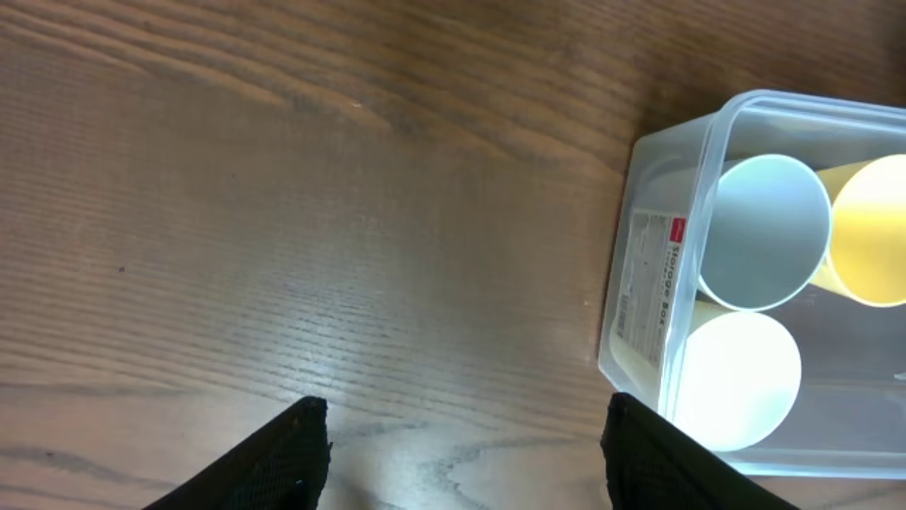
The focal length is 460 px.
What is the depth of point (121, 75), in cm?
25.1
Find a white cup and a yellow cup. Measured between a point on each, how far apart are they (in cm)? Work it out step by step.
White cup: pixel (769, 233), depth ≈ 24.8 cm
Yellow cup: pixel (864, 268), depth ≈ 24.1 cm
Difference across the image ≈ 4.9 cm
Depth difference = 24.8 - 24.1 = 0.7 cm
Straight-line distance = √(difference across the image² + depth difference²) = √(4.9² + 0.7²) = 4.9 cm
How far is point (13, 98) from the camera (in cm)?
24.6
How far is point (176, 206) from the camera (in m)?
0.27
